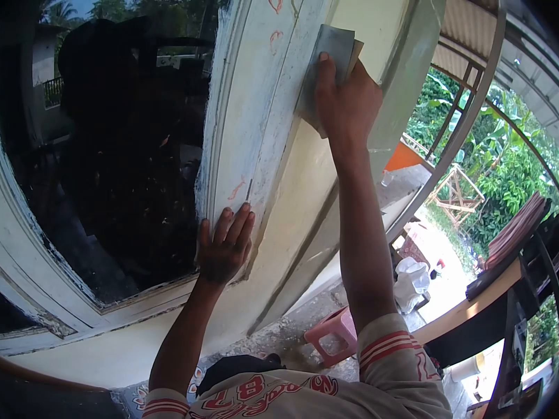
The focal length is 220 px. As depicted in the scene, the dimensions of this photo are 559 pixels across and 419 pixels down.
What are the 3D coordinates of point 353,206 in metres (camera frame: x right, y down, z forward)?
(0.097, -0.004, 0.270)

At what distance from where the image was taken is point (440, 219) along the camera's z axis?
14.839 ft

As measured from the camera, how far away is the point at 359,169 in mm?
243

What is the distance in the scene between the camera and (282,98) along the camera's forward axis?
10.07 inches

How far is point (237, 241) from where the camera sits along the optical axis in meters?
0.37

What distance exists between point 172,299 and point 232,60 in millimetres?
485

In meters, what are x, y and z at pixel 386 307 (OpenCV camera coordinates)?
(0.166, 0.148, 0.276)

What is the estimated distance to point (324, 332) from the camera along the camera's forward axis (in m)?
1.39

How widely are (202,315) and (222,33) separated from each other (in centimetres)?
44.1

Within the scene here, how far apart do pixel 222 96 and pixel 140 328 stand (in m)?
0.55

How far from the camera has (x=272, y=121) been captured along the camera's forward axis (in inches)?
10.86

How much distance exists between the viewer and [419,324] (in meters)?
1.77

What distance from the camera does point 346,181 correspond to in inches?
10.18

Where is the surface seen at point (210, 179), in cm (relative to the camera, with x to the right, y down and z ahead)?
(-9.7, -4.2, 28.9)

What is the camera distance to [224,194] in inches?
12.53

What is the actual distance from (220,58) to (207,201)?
20.7cm

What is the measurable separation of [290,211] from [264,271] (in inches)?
9.53
